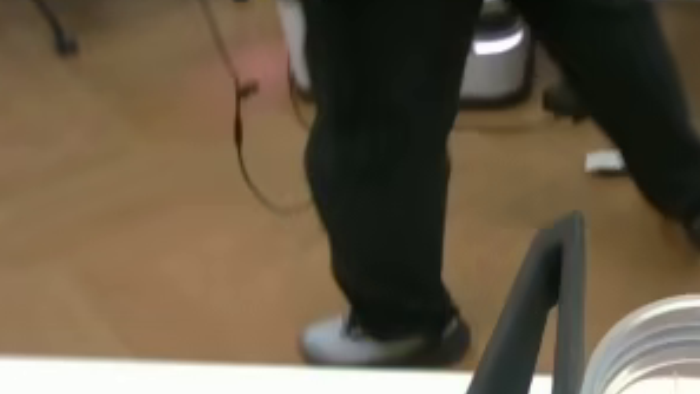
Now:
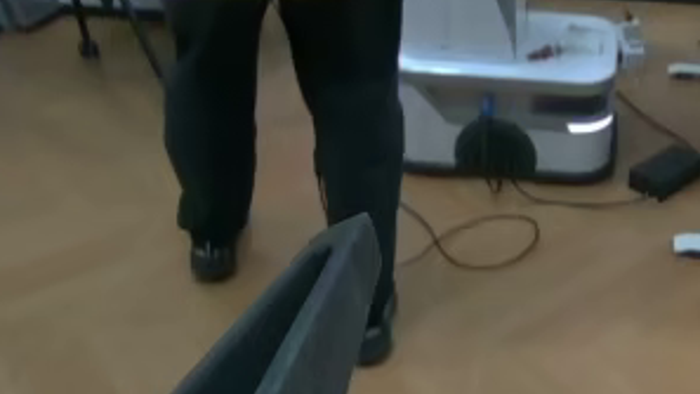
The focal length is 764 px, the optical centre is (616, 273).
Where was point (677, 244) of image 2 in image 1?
[588, 163]
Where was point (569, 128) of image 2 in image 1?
[475, 50]
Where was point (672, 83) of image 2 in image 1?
hidden
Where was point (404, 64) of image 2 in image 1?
out of view
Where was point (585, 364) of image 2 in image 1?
[485, 286]
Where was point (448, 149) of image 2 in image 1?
hidden
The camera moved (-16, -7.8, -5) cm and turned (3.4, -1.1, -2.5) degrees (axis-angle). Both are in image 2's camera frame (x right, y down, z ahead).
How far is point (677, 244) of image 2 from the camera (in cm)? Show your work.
Match in image 1: (588, 163)
Lens distortion: small
Without the rotation = (588, 163) rotated by (-3.4, 1.1, 2.5) degrees = (607, 208)
Shift in x = 607 - 677 = -70 px
Pixels from centre = 607 - 616 = -9 px
Depth = (focal length * move right - pixels from centre * move ahead) / shift = (764 * (-16) - (-9) * (-5)) / (-70) = (-12224 - 45) / (-70) = -12269 / (-70) = 175.3 cm
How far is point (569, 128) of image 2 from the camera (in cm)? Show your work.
Match in image 1: (475, 50)
Lens distortion: small
Without the rotation = (475, 50) rotated by (-3.4, 1.1, 2.5) degrees = (501, 94)
Shift in x = 501 - 569 = -68 px
Pixels from centre = 501 - 616 = -115 px
Depth = (focal length * move right - pixels from centre * move ahead) / shift = (764 * (-16) - (-115) * (-5)) / (-68) = (-12224 - 575) / (-68) = -12799 / (-68) = 188.2 cm
